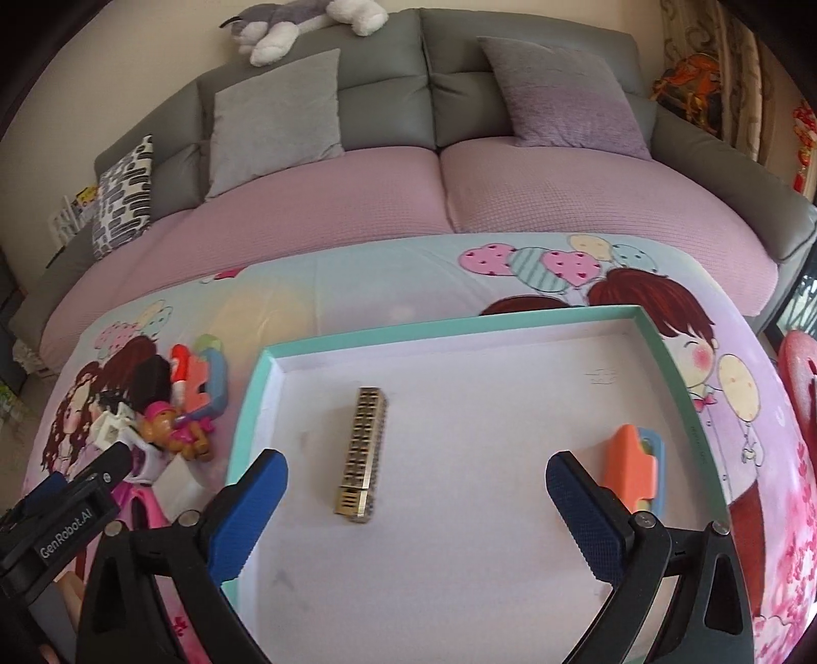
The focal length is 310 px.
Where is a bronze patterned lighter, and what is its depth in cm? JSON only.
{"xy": [356, 494], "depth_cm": 15.4}
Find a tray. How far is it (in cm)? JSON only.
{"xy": [466, 566], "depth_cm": 14.1}
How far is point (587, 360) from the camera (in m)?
0.21
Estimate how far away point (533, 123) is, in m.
0.53
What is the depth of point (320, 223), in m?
0.42
